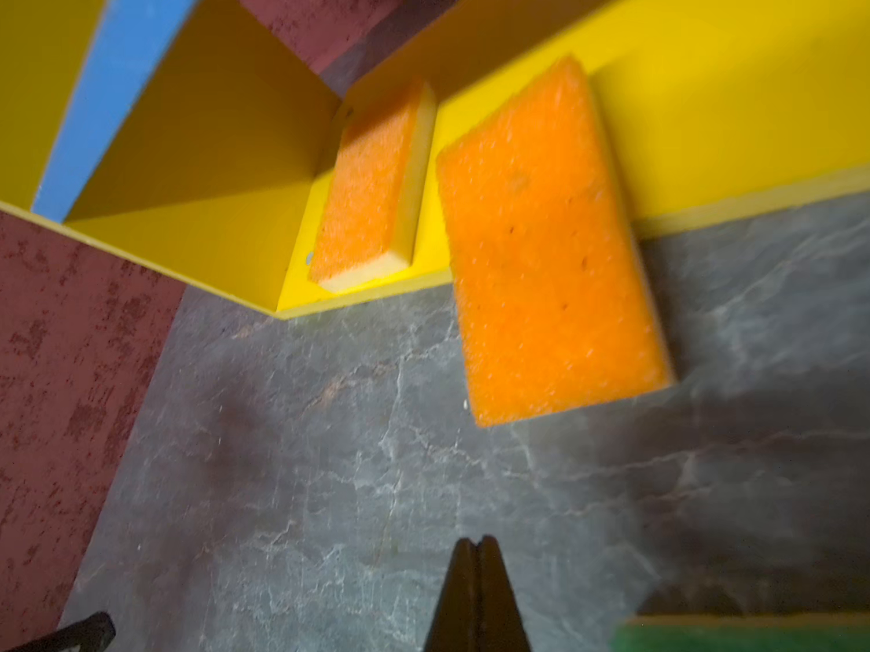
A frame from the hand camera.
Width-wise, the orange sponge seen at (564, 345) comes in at 6.9 cm.
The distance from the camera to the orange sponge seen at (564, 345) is 12.7 cm.
